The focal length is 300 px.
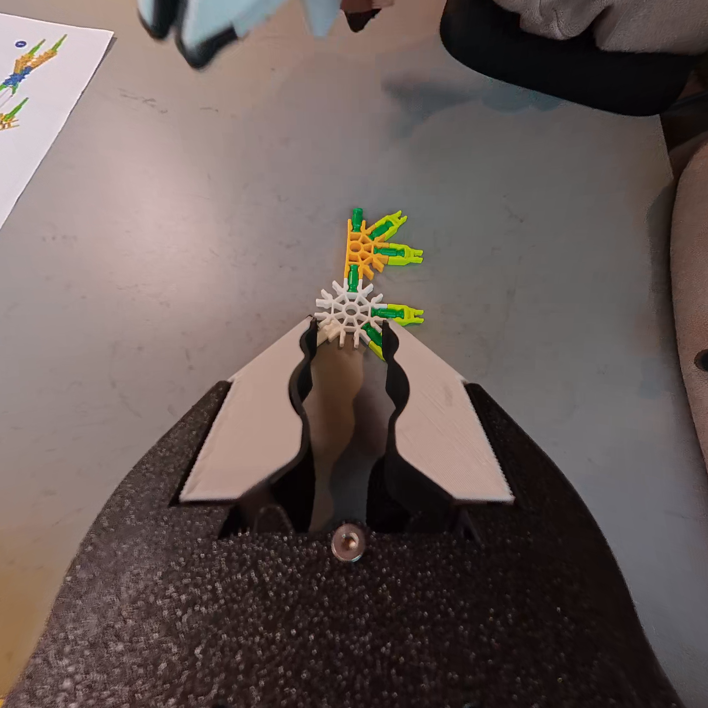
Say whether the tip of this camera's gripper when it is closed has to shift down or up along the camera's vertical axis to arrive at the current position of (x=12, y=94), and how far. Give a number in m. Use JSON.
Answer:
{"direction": "up", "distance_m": 0.148}

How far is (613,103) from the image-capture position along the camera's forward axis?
8.39 inches

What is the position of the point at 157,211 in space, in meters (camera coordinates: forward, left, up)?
(0.170, 0.112, 0.081)

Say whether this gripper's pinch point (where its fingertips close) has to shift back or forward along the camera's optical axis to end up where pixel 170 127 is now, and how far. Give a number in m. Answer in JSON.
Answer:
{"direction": "forward", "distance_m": 0.035}

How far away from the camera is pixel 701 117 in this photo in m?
0.225

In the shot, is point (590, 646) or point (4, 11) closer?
point (590, 646)

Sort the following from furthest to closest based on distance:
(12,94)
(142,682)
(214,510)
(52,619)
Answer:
(12,94)
(52,619)
(214,510)
(142,682)

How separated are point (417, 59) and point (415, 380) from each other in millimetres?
261

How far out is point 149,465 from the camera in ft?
0.227

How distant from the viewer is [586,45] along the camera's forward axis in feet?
0.684

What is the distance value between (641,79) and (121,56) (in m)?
0.356

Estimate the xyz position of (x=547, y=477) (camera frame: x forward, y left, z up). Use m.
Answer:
(0.068, -0.044, -0.028)

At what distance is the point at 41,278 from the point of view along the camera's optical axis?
154mm

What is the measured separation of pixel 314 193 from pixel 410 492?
17.5 centimetres

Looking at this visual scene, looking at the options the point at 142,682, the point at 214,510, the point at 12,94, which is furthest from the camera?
the point at 12,94

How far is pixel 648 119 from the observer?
0.218 meters

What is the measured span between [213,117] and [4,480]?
0.226 m

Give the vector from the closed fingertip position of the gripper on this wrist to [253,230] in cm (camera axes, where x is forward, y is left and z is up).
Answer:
(1.8, 5.8, 5.7)

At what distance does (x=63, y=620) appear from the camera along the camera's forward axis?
0.046 m

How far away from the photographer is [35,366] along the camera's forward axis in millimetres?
141

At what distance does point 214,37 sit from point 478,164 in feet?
0.557

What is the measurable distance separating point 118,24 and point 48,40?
4.7 cm

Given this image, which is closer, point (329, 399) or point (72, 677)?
point (72, 677)

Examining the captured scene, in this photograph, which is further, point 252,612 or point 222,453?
point 222,453

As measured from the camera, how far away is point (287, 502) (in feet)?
0.244

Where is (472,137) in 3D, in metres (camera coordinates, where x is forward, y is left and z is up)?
(0.203, -0.081, 0.147)

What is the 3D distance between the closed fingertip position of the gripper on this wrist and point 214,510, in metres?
0.107
